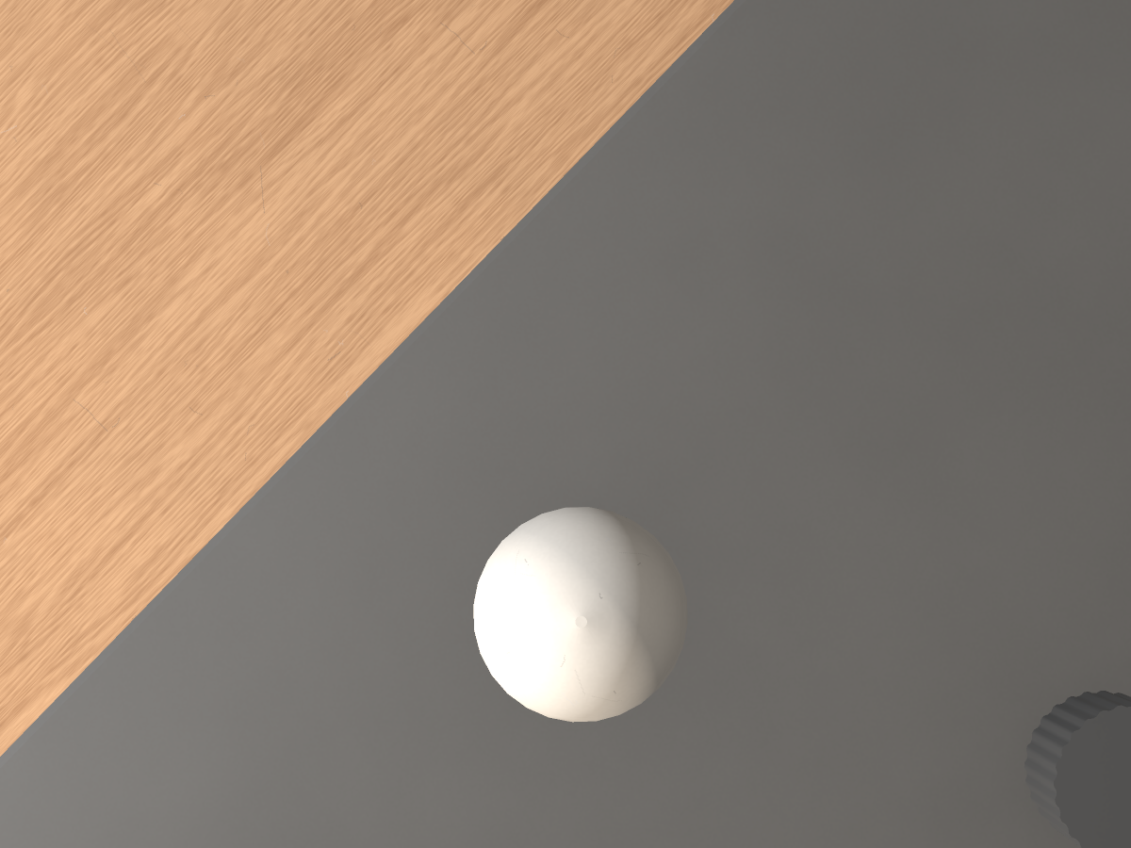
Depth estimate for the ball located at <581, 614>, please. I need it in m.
About 0.346 metres
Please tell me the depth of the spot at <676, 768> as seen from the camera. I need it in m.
About 0.388 metres
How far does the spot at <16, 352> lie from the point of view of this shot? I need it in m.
About 1.178 metres
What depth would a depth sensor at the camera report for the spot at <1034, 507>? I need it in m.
About 0.389 metres
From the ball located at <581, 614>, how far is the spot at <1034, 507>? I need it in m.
About 0.107 metres
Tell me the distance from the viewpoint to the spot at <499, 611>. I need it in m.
About 0.353 metres
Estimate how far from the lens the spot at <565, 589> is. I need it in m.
About 0.347 metres
